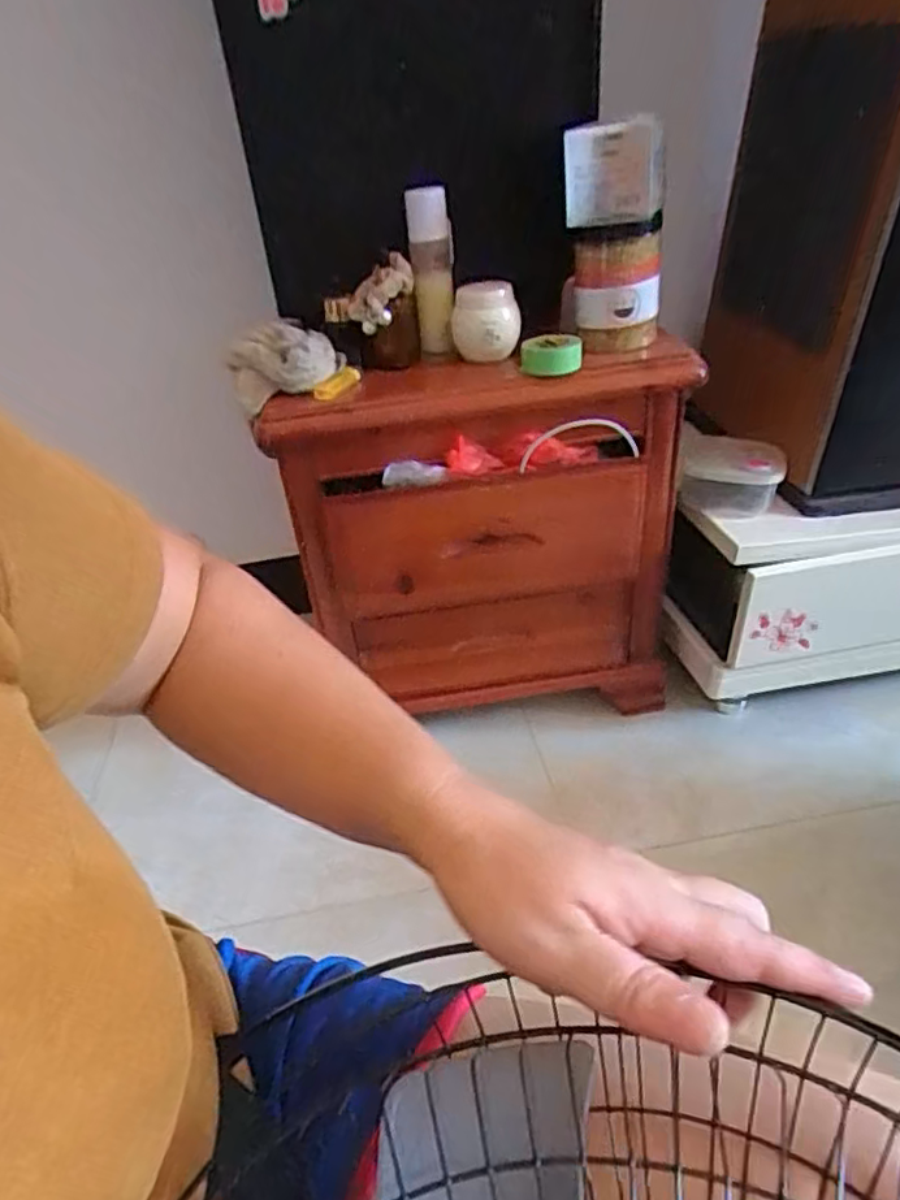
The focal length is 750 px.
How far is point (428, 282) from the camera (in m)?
0.776
